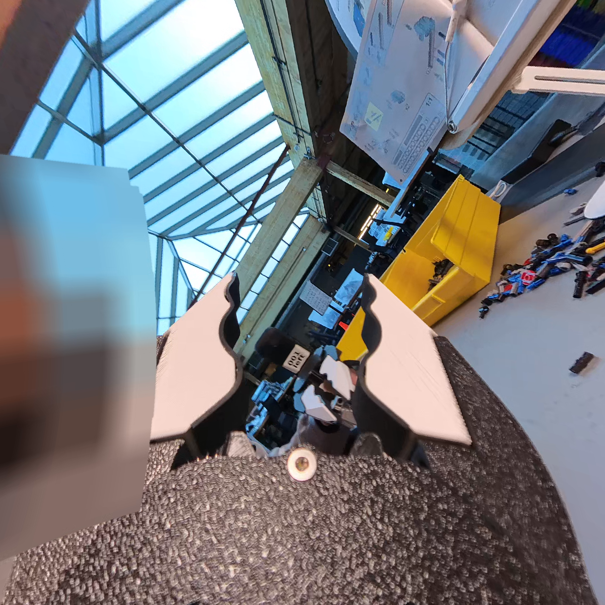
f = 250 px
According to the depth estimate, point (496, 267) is 14.6 in from the camera.
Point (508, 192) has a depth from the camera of 20.6 in.
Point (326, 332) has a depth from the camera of 168.2 in.
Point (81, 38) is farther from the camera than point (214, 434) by 112.0 in.
